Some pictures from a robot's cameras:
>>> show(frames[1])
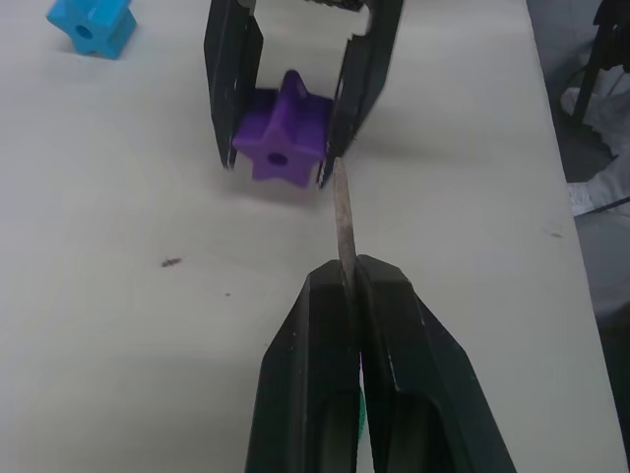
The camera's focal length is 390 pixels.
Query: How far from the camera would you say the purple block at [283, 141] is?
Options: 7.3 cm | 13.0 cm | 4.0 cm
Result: 13.0 cm
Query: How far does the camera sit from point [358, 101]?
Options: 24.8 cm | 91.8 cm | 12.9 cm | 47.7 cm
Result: 12.9 cm
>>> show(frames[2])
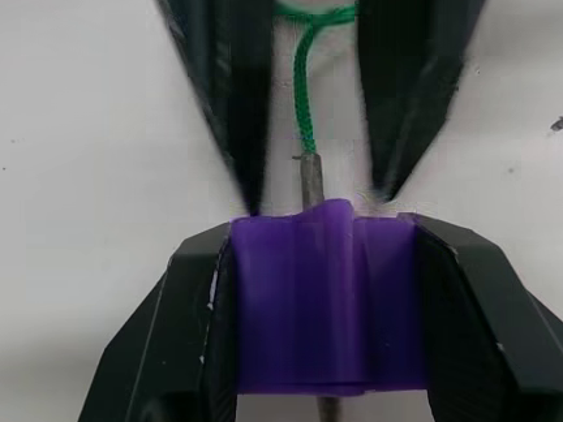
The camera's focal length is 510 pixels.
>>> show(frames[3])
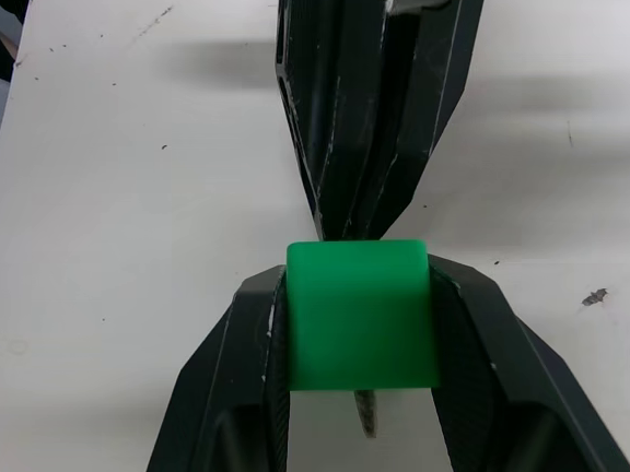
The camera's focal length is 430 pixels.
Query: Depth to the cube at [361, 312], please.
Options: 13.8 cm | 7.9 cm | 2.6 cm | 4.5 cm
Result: 7.9 cm
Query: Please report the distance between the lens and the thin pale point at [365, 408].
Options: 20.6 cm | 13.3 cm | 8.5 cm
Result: 8.5 cm
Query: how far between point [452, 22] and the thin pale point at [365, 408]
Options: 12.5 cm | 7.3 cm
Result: 7.3 cm
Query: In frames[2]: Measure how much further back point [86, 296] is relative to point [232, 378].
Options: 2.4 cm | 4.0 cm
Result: 2.4 cm
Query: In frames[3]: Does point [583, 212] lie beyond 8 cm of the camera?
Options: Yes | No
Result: Yes
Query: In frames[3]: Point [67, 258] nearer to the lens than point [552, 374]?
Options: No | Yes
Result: No
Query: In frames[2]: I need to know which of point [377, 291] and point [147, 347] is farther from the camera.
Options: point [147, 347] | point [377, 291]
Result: point [377, 291]
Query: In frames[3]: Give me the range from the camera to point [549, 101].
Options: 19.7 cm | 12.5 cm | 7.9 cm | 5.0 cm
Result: 12.5 cm
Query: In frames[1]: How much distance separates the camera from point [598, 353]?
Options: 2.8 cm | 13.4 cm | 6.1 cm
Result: 13.4 cm
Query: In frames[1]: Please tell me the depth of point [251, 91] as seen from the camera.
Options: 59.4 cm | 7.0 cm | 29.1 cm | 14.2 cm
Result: 14.2 cm
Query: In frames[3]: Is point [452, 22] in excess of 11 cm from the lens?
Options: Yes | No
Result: No
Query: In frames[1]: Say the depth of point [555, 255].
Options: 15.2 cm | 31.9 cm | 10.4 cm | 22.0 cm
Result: 15.2 cm
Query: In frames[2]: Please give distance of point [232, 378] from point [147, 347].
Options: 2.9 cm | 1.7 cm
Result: 1.7 cm
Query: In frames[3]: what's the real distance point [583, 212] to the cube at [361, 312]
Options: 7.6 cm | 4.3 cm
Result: 7.6 cm
